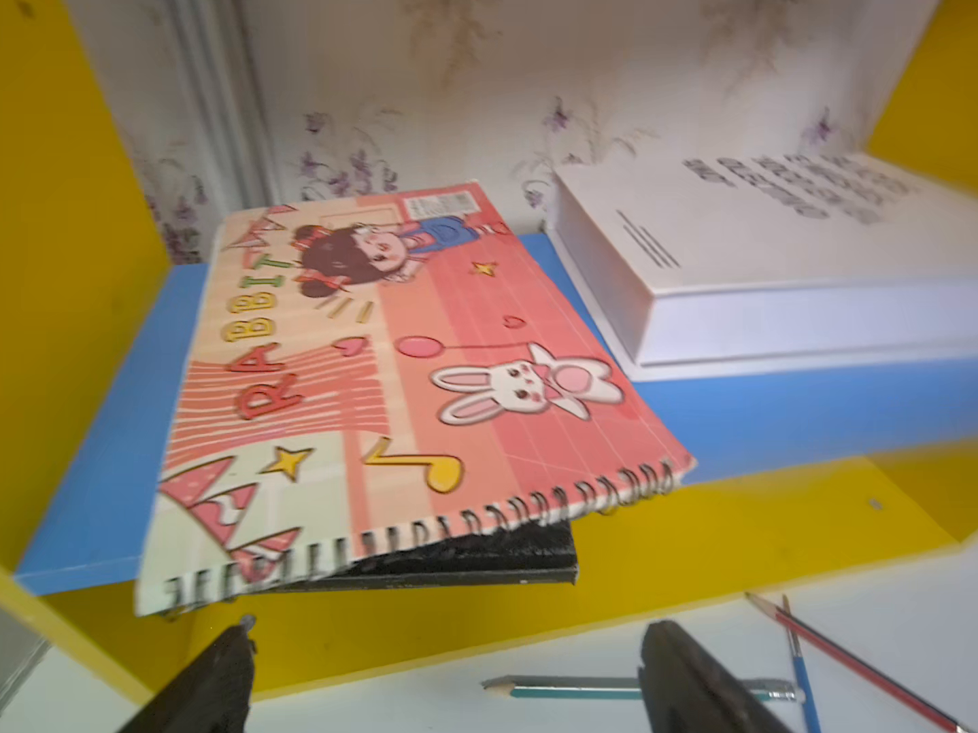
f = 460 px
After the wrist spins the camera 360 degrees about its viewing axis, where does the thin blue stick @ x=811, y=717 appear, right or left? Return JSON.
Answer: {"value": "right"}
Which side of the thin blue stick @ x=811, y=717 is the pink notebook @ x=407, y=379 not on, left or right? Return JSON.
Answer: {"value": "right"}
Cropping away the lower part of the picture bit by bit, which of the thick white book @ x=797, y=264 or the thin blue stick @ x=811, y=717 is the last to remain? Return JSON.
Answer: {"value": "the thick white book"}
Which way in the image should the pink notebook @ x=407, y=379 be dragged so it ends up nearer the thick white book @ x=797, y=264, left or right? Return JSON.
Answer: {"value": "right"}
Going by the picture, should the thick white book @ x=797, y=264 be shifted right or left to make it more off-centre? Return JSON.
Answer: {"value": "right"}
